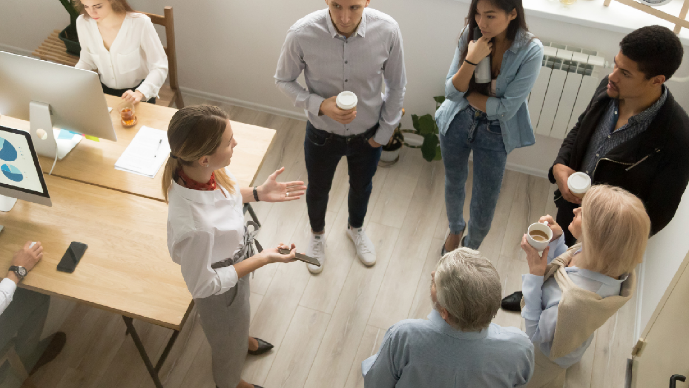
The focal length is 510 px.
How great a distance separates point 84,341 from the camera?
2664 millimetres

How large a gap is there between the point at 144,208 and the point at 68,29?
1.91m

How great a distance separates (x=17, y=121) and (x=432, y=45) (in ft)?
7.91

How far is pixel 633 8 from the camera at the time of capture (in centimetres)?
292

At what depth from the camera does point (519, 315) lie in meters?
2.83

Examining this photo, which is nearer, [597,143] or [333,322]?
[597,143]

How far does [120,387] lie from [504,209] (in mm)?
2493

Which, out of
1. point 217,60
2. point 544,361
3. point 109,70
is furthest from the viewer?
point 217,60

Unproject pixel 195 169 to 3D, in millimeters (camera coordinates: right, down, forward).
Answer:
(-499, -83, 1698)

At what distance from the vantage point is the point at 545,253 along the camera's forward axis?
194 cm

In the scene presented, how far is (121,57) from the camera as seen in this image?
2.94m

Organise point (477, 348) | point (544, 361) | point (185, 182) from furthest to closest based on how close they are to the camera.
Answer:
point (544, 361)
point (185, 182)
point (477, 348)

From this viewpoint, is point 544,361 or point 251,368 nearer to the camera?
point 544,361

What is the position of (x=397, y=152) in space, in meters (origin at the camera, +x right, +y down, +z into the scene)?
(0.38, -0.29, 3.62)

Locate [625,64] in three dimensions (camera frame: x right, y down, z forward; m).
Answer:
(1.04, -0.48, 1.88)

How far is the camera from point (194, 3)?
354 centimetres

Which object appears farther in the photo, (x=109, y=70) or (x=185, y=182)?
(x=109, y=70)

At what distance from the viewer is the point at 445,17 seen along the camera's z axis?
310cm

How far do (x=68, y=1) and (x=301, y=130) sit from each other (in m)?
1.76

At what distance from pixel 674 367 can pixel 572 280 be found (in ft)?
2.05

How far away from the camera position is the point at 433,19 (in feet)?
10.3

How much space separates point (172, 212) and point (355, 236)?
1585 mm

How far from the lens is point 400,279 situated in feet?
9.83
